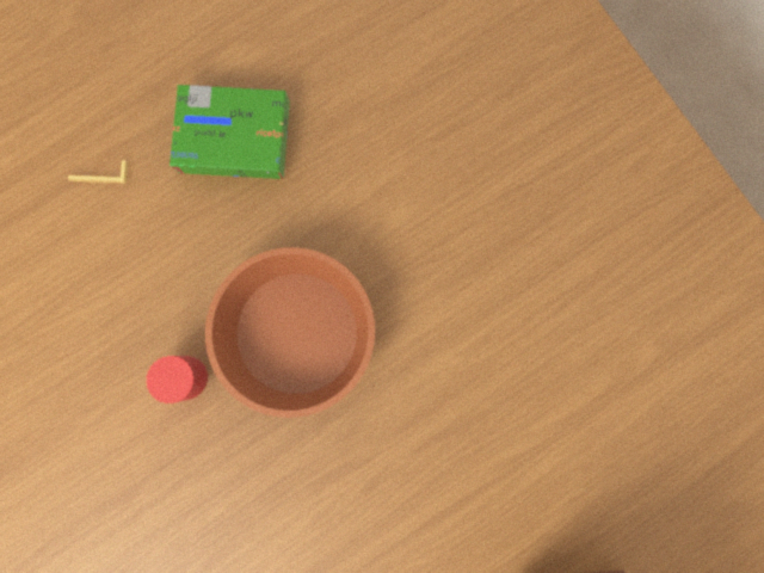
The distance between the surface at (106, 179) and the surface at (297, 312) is 14.3 cm.
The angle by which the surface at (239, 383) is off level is 74°.
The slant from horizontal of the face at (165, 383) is 0°.
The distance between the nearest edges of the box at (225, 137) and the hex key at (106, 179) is 3.1 cm.
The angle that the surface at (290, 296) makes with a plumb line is 90°.
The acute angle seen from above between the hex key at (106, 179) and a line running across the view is 2°.
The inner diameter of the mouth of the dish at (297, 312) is 8.7 cm.
